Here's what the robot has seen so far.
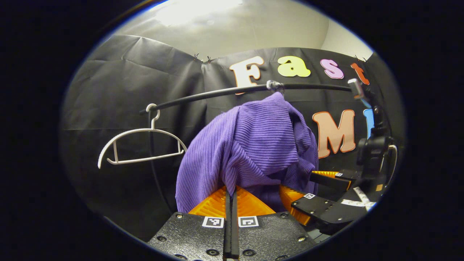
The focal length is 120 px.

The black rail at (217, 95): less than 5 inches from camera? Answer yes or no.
No.
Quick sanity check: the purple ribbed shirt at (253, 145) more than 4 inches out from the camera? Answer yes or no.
Yes.
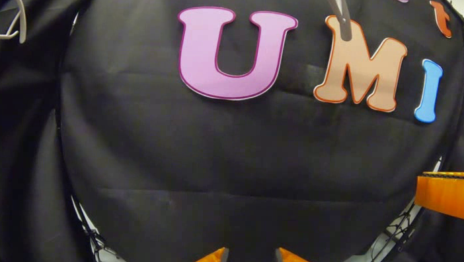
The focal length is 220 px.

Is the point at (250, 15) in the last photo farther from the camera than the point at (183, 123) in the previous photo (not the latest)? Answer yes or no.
No.
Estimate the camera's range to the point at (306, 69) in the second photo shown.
About 20.2 inches.
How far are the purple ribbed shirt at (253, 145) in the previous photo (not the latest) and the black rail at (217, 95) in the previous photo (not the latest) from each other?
About 7.4 inches.
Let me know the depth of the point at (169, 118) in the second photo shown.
About 19.9 inches.
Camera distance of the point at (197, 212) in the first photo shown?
About 2.9 inches.
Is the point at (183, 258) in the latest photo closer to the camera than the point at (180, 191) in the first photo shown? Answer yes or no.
No.
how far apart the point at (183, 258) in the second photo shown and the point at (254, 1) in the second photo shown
About 37.4 inches.
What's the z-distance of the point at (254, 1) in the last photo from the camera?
About 18.1 inches.
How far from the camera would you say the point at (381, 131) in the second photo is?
About 22.0 inches.
